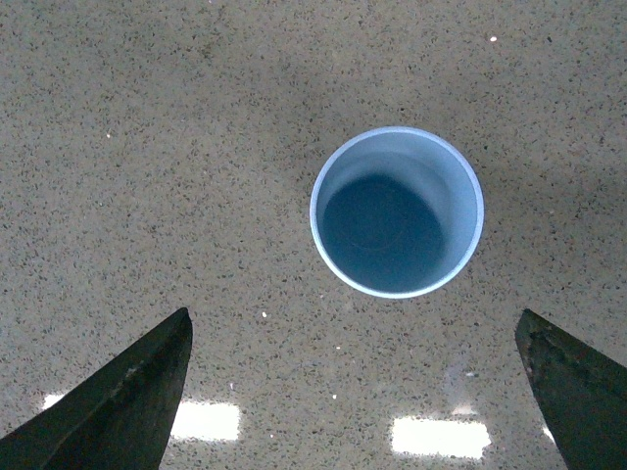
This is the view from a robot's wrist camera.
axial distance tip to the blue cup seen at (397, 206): 6.9 inches
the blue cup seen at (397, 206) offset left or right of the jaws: 2.0 inches right
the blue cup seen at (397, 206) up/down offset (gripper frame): 1.9 inches down
